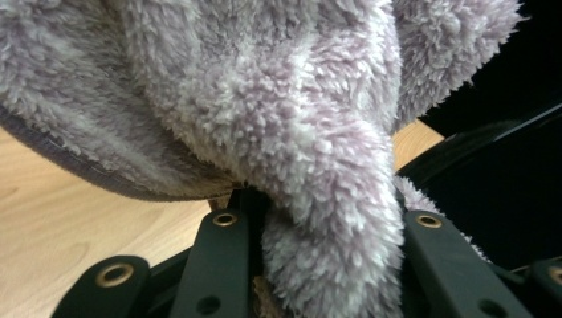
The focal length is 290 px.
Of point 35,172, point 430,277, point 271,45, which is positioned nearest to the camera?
point 430,277

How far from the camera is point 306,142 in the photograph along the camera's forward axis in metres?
0.064

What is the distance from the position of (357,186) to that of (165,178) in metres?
0.055

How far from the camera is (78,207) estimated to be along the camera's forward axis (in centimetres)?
19.6

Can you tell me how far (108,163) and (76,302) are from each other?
1.50 inches

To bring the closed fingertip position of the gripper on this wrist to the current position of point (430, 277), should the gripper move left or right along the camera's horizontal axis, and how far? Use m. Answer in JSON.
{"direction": "right", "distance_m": 0.019}

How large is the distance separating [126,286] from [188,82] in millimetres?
48

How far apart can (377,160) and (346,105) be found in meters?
0.015

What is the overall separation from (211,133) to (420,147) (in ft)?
1.434

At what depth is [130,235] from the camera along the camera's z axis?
19.5cm

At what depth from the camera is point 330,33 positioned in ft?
0.243

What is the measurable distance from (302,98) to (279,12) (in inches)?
0.95

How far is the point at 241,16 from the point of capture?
73 millimetres

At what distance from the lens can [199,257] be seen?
0.200 feet

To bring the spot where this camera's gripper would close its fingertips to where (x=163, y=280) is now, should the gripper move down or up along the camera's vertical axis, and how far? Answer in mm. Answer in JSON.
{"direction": "down", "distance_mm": 20}

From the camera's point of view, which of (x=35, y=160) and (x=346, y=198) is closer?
(x=346, y=198)

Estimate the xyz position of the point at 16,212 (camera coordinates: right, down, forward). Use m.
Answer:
(-0.167, 0.033, 0.180)

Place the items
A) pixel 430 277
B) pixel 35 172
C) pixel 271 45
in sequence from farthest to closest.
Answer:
pixel 35 172 > pixel 271 45 > pixel 430 277

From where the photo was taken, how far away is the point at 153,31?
6.9 centimetres

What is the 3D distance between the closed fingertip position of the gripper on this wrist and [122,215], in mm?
155

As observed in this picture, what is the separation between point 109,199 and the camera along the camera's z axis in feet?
0.682

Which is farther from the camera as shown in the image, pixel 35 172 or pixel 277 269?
pixel 35 172

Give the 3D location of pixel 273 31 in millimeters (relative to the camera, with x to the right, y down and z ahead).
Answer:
(-2, -33, 74)

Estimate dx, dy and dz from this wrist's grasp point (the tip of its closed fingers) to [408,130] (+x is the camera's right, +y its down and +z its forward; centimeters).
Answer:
(19.9, -5.5, 35.6)

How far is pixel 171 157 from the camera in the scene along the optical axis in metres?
0.083

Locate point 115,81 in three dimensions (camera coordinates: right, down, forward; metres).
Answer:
(-0.044, -0.021, 0.076)
